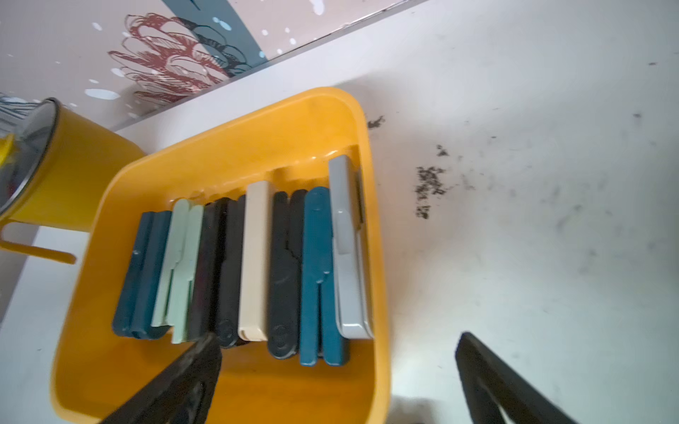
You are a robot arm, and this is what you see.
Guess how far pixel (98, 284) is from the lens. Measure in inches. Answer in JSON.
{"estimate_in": 11.1}
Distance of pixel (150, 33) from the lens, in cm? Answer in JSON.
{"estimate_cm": 37.2}
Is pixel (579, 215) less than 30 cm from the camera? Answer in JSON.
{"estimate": true}
